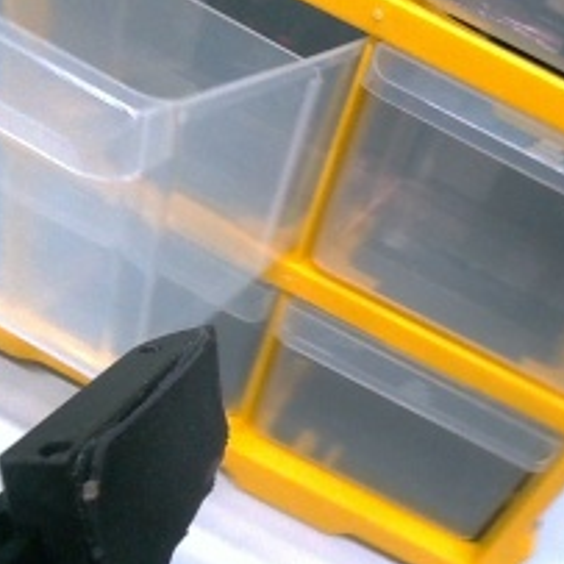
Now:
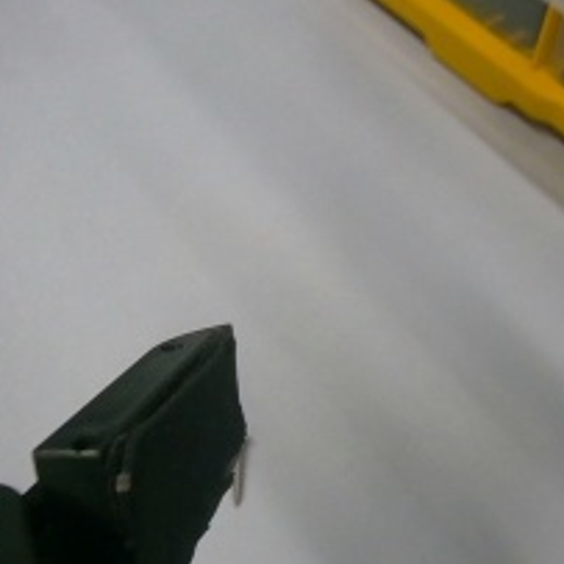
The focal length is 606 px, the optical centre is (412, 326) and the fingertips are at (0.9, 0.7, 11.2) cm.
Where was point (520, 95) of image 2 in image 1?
[0, 337]
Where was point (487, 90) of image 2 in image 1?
out of view
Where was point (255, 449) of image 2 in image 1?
out of view
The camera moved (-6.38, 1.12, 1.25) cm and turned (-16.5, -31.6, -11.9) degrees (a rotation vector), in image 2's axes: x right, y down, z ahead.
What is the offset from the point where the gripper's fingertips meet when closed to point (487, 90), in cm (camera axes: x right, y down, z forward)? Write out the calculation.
Match in image 1: out of view, so can't triangulate
Depth by eye ≈ 31.7 cm
Right of the camera = (x - centre x) × depth / focal length = (487 - 412) × 31.7 / 606 = 3.9 cm
Down from the camera = (y - centre y) × depth / focal length = (90 - 326) × 31.7 / 606 = -12.3 cm
Offset = (right, down, depth) - fingertips = (3.9, -12.3, 31.7) - (0.9, 0.7, 11.2) = (3.0, -13.0, 20.5) cm
Would closing now pinch that exact spot? no
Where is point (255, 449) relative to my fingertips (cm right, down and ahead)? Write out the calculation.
Match in image 1: out of view, so can't triangulate
Depth by eye ≈ 22.5 cm
Right of the camera = (x - centre x) × depth / focal length = (255 - 412) × 22.5 / 606 = -5.8 cm
Down from the camera = (y - centre y) × depth / focal length = (449 - 326) × 22.5 / 606 = 4.6 cm
Offset = (right, down, depth) - fingertips = (-5.8, 4.6, 22.5) - (0.9, 0.7, 11.2) = (-6.7, 3.9, 11.3) cm
Would closing now pinch that exact spot? no
